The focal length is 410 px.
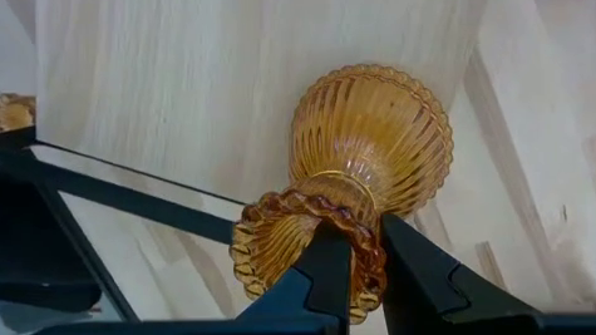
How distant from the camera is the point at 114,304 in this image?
453 mm

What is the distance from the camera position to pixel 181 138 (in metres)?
0.20

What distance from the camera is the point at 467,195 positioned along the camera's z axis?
1.050ft

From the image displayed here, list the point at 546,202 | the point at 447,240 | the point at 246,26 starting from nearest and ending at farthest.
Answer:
the point at 246,26 < the point at 546,202 < the point at 447,240

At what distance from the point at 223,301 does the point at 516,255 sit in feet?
0.91

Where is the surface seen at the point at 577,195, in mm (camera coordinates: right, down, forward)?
(216, 21, 297)

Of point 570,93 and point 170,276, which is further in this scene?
point 170,276

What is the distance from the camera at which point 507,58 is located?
282 mm

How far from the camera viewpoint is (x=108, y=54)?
0.20 m

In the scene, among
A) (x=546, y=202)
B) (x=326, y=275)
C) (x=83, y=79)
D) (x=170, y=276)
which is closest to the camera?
(x=326, y=275)

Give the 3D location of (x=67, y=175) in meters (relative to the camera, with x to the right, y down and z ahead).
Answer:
(-0.100, 0.003, 0.186)

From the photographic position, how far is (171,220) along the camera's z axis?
0.585 feet

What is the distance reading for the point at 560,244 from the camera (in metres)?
0.31

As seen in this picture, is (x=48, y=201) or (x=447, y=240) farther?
(x=48, y=201)

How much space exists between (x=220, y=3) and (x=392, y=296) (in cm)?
14.5

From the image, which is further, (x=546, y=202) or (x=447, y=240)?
(x=447, y=240)

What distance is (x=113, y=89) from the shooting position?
0.20 meters

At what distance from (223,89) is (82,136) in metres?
0.08

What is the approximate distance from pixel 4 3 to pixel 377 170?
395 millimetres

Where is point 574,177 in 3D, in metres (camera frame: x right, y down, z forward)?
(0.211, 0.008, 0.294)

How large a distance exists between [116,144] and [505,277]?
31.1 cm

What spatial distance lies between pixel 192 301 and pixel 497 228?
0.987ft

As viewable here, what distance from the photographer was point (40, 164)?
0.19 meters
